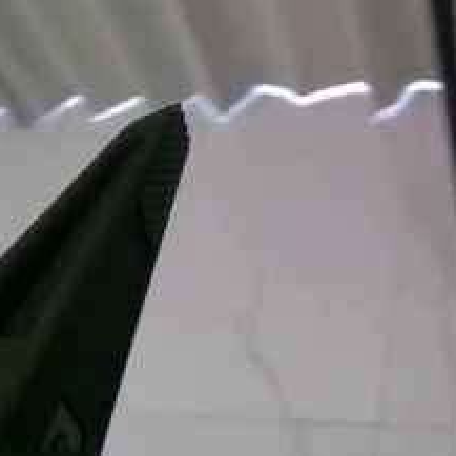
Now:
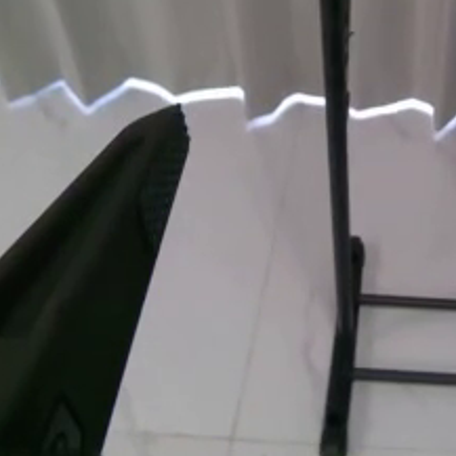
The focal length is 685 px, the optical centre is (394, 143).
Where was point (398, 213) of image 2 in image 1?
out of view
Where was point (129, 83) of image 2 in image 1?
[258, 89]
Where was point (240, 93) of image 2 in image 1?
[363, 87]
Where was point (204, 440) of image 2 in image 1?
[353, 426]
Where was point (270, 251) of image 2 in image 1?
[402, 241]
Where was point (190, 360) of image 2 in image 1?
[334, 350]
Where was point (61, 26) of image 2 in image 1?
[192, 41]
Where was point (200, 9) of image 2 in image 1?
[316, 10]
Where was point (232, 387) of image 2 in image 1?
[375, 375]
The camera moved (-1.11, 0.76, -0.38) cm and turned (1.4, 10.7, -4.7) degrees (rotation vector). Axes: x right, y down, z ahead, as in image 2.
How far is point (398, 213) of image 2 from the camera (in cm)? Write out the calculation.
Same point in image 1: out of view, so can't triangulate
Estimated depth ≈ 139.4 cm
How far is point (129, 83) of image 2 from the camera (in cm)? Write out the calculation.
Same point in image 1: (258, 89)
Lens distortion: small
With the camera's turn undone = (258, 89) rotated by (-1.4, -10.7, 4.7) degrees = (123, 86)
Parallax in x = 123 − 129 = -6 px, too small to triangulate
Estimated depth ≈ 164.8 cm
